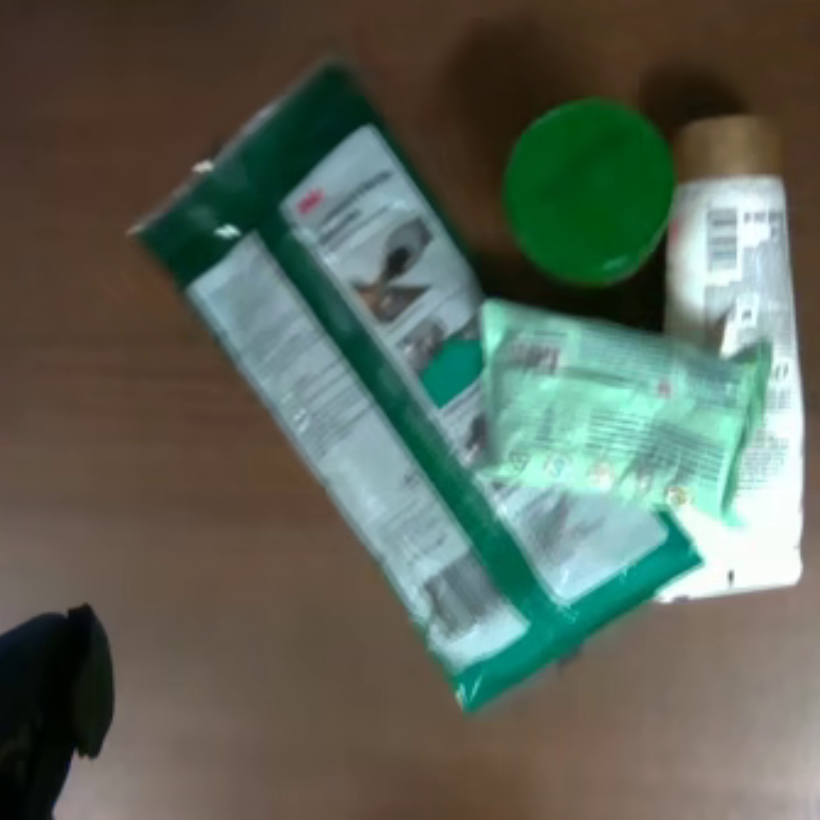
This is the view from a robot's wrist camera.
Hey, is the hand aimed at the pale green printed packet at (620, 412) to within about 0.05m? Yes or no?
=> No
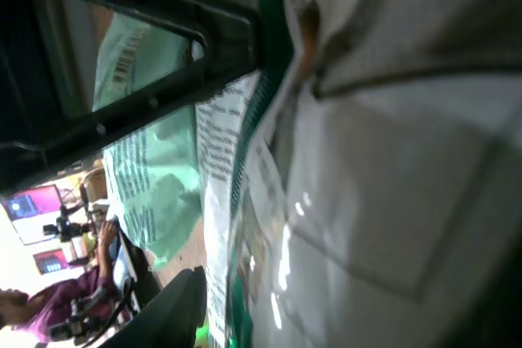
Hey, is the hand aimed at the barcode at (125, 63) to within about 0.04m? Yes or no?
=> No
